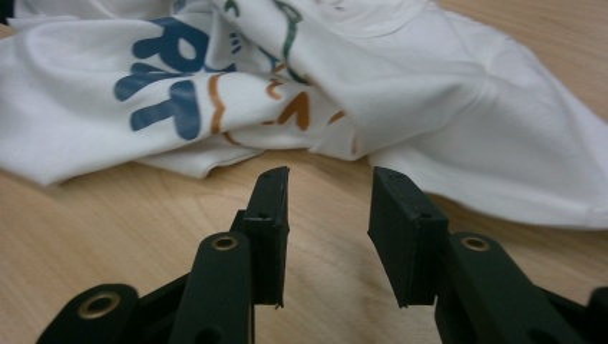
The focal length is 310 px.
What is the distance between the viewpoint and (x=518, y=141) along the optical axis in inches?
4.89

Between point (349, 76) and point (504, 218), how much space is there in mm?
85

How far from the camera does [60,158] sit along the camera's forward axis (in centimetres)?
14.9

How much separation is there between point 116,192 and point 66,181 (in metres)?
0.032

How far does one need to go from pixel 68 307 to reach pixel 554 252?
159 mm

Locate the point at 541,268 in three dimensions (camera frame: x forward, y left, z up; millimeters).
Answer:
(122, -94, -38)

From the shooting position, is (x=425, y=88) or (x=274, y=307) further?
(x=274, y=307)

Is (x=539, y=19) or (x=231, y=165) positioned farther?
(x=539, y=19)

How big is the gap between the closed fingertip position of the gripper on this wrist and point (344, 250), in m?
0.034

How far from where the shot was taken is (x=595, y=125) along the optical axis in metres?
0.119

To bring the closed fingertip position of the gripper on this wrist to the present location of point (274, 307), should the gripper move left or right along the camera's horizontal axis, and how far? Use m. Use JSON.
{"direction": "left", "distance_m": 0.020}

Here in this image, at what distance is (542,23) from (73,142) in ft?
0.946

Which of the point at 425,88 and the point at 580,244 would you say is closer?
the point at 425,88

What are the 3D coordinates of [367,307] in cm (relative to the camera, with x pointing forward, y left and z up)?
(11.9, -2.5, -5.2)

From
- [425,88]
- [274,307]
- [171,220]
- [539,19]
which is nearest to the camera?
[425,88]

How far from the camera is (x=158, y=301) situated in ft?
0.200

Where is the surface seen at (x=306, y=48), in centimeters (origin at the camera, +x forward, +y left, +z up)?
(11.8, -0.1, 4.7)

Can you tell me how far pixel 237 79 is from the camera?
0.484 ft

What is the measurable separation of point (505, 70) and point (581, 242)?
0.252ft

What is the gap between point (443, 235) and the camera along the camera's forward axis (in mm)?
70

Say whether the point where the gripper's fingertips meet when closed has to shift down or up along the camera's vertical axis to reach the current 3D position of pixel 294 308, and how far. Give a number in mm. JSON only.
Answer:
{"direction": "down", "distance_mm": 47}

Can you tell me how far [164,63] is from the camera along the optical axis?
16.9 centimetres

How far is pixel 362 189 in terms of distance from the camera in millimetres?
147

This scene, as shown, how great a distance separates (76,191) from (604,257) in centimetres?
23.9

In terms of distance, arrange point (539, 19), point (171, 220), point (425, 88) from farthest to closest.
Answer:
point (539, 19)
point (171, 220)
point (425, 88)

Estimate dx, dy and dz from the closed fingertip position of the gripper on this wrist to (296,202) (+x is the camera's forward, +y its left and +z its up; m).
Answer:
(0.034, 0.012, -0.008)

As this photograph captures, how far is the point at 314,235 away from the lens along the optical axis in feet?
0.448
